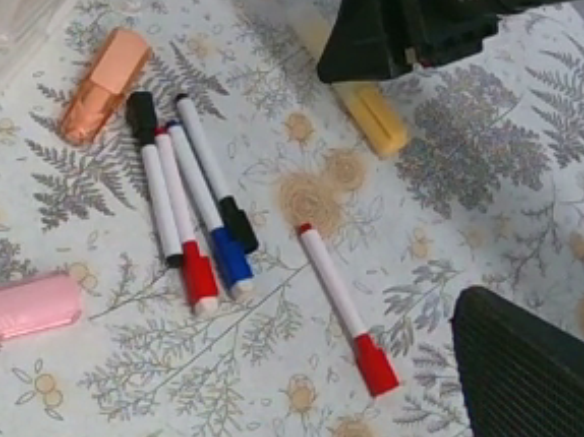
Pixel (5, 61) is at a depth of 17.3 inches.
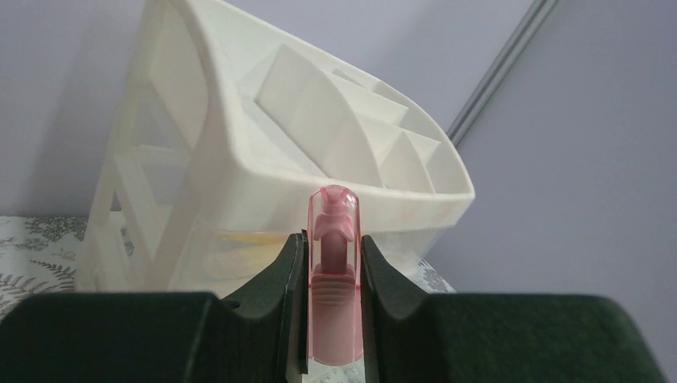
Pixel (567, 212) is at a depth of 23.3 inches.
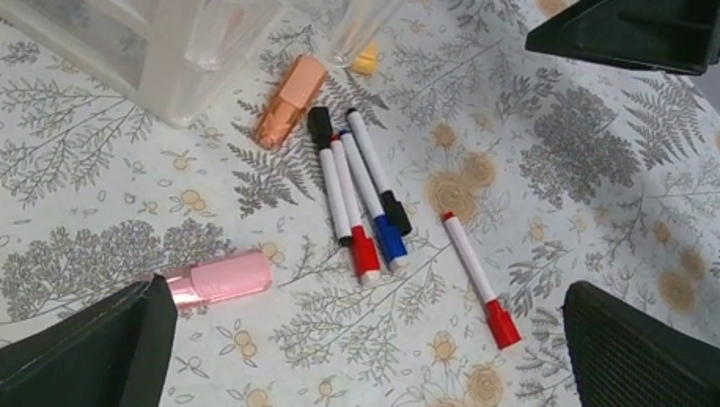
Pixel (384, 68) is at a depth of 21.5 inches.
